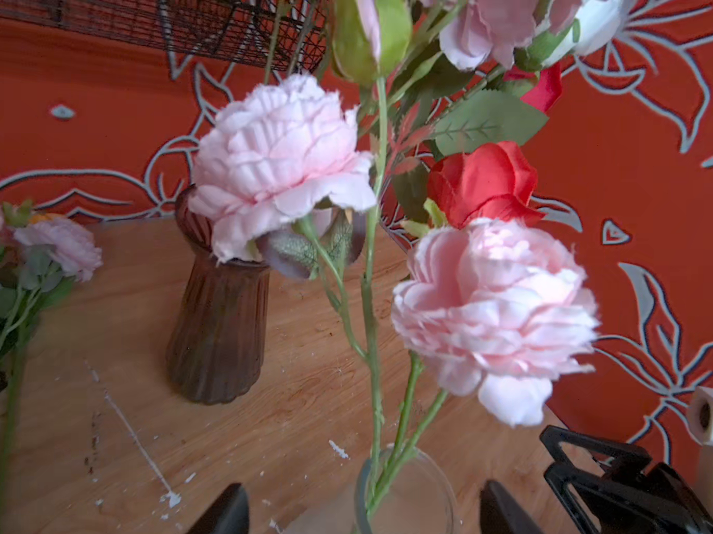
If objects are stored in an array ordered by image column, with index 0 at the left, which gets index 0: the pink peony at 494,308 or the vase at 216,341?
the vase
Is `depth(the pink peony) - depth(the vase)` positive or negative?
negative
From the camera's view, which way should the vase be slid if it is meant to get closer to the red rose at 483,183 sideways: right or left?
right
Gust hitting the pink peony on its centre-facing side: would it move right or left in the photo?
right
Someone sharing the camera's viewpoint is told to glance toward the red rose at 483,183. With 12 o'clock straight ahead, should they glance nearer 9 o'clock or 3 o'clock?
3 o'clock
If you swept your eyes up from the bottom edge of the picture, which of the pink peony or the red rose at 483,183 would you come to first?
the pink peony
